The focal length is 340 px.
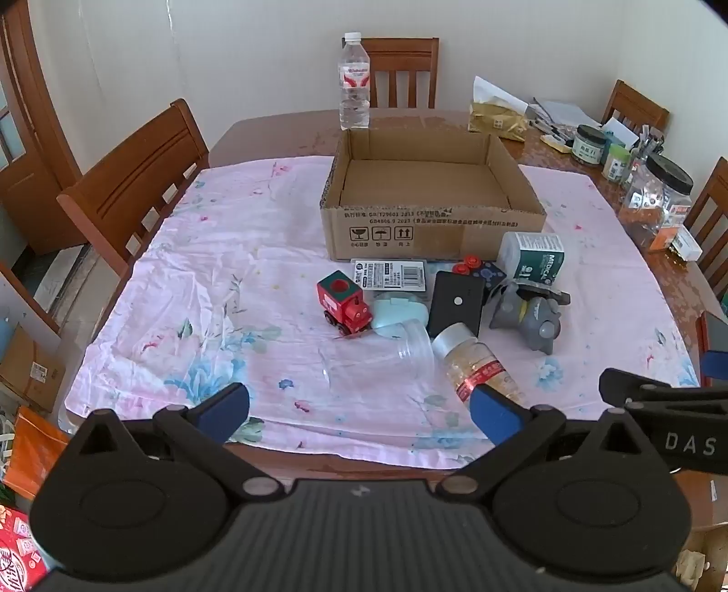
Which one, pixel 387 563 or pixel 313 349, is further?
pixel 313 349

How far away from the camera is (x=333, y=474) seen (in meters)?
0.25

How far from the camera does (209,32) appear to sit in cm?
96.2

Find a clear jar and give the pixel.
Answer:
[382,360]

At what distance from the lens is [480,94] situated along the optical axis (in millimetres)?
595

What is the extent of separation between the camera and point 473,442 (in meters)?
0.26

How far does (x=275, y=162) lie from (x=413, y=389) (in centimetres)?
47.3

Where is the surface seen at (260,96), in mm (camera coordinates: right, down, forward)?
(-435, -923, 1239)

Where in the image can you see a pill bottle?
[473, 360]

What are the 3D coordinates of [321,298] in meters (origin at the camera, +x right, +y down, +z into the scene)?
(-0.036, -0.008, 0.320)

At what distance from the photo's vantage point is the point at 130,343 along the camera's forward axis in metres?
0.33

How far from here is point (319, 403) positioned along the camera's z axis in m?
0.29

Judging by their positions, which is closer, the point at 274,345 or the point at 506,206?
the point at 274,345

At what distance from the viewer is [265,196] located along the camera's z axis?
1.611 feet

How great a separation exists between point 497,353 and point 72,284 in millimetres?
2288

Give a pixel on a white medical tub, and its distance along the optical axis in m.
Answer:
(535,257), 0.317 m

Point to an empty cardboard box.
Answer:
(432, 201)

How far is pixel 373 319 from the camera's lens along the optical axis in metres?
0.32

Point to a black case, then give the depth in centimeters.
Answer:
(457,303), 32.2 centimeters

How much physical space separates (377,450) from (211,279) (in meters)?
0.28

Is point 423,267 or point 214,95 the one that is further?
point 214,95

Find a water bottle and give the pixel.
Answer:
[354, 82]

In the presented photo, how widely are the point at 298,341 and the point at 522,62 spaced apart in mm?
1521
